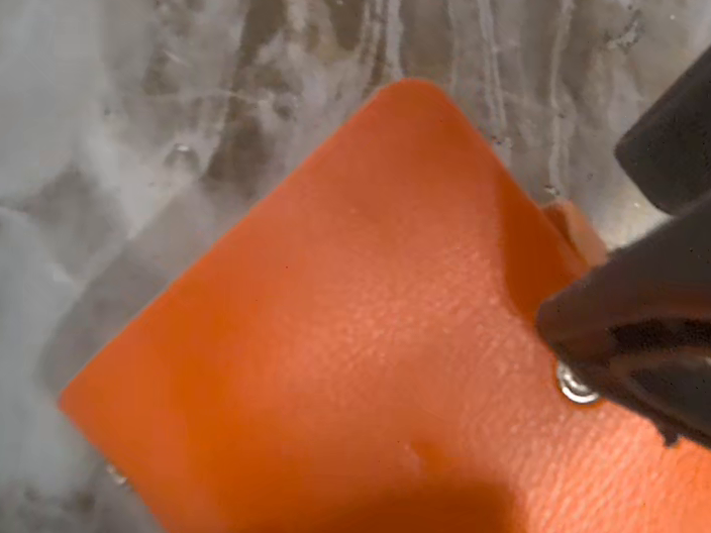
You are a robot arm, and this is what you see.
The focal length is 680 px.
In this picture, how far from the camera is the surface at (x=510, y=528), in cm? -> 10.4 cm.
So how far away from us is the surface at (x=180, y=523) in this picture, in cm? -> 11.1 cm.
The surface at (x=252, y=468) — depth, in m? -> 0.106 m.
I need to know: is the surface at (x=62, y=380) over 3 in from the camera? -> Yep.
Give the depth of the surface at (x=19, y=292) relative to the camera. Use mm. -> 121 mm.
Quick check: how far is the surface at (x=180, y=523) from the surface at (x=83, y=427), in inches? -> 0.8 in.
